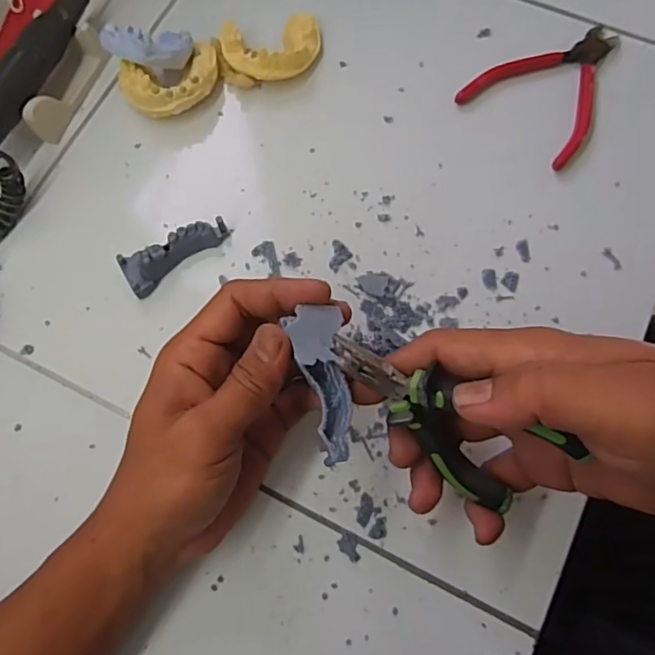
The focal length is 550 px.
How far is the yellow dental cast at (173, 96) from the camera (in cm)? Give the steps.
Opposite edges: (119, 91), (220, 67)
True span across the view ≈ 7.3 cm
Apparent span = √((220 − 119)² + (91 − 67)²) = 104 px
Distance = focal length × true span ÷ apparent span = 550 × 7.3 ÷ 104 = 38.6 cm
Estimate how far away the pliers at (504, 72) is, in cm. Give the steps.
Opposite edges: (455, 101), (618, 37)
True span across the view ≈ 12.3 cm
Apparent span = √((618 − 455)² + (101 − 37)²) = 175 px
Distance = focal length × true span ÷ apparent span = 550 × 12.3 ÷ 175 = 38.7 cm
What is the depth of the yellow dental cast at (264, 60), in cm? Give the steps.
Opposite edges: (219, 54), (322, 40)
True span across the view ≈ 7.5 cm
Apparent span = √((322 − 219)² + (54 − 40)²) = 104 px
Distance = focal length × true span ÷ apparent span = 550 × 7.5 ÷ 104 = 39.7 cm
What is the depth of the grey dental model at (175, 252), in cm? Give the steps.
Opposite edges: (125, 279), (229, 230)
True span across the view ≈ 7.3 cm
Apparent span = √((229 − 125)² + (279 − 230)²) = 115 px
Distance = focal length × true span ÷ apparent span = 550 × 7.3 ÷ 115 = 34.9 cm
